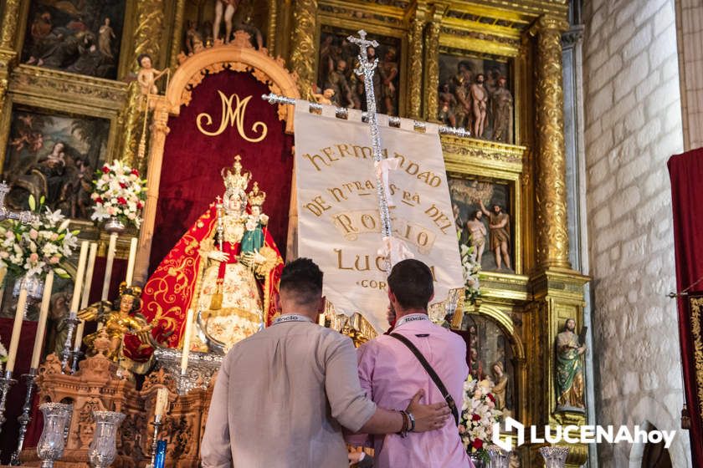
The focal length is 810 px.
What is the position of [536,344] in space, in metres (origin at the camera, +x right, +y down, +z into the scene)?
(2.24, 1.34, 9.81)

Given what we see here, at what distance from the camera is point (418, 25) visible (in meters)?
10.7

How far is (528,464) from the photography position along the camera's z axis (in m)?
9.41

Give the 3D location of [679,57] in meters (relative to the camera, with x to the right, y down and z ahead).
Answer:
(3.59, -1.93, 8.85)

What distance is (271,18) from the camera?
10.2m

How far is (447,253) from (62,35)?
633cm

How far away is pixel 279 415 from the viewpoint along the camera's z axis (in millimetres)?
2916

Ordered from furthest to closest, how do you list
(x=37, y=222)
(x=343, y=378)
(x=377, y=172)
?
(x=37, y=222)
(x=377, y=172)
(x=343, y=378)

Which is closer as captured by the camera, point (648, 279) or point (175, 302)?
point (175, 302)

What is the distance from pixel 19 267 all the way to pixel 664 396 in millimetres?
6580

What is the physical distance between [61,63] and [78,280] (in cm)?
466

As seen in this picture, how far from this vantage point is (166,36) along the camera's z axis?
9.78 m

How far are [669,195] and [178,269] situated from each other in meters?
5.42

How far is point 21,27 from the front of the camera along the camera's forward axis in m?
9.42

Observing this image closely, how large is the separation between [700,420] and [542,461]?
6.67 feet

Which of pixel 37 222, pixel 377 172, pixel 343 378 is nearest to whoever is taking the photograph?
pixel 343 378

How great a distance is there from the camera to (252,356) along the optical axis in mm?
3035

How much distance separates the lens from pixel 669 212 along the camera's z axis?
29.6ft

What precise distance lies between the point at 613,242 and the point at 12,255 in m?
6.97

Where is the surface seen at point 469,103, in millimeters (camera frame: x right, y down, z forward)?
(1586, -1766, 10930)

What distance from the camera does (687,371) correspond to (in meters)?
7.85

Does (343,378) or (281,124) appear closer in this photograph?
(343,378)

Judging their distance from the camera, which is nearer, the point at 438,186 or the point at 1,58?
the point at 438,186
